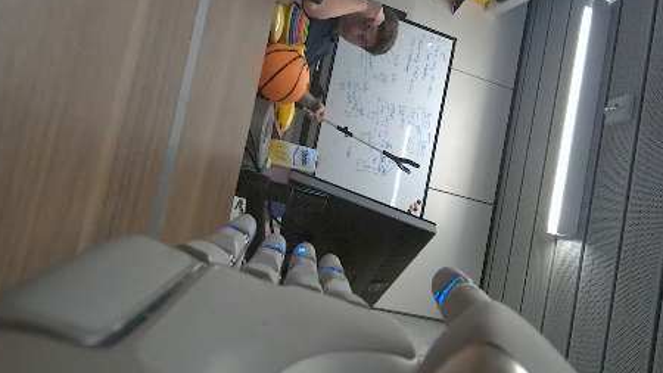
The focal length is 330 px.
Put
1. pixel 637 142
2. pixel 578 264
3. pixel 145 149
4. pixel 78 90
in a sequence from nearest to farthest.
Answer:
pixel 78 90
pixel 145 149
pixel 637 142
pixel 578 264

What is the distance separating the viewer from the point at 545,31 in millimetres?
2184

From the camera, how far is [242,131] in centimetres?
50.4

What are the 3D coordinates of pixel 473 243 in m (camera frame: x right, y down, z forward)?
(1.077, 0.401, 2.309)

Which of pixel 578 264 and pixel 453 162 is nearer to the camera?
pixel 578 264

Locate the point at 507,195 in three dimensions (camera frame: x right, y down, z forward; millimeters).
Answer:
(1278, 59, 2206)

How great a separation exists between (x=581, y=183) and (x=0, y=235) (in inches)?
80.83

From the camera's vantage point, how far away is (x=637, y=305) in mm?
1188

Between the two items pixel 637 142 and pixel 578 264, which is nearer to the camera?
pixel 637 142

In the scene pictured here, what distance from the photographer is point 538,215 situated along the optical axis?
186.9 cm

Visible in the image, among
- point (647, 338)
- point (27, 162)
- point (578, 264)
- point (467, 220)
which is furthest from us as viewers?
point (467, 220)

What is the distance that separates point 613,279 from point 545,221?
0.528 metres

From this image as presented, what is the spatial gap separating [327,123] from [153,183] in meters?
1.806

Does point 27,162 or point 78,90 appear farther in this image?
point 78,90

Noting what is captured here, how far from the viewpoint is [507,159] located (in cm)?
229.9

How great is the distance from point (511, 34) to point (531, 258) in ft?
5.304

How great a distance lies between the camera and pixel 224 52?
0.363 metres

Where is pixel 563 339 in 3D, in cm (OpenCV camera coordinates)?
(120.4, 73.3, 150.0)

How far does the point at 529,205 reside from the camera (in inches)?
77.25

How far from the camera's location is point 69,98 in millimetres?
170

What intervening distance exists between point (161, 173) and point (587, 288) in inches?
73.84

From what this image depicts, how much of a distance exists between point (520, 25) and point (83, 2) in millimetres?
2980

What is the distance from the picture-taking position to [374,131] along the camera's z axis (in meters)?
2.067
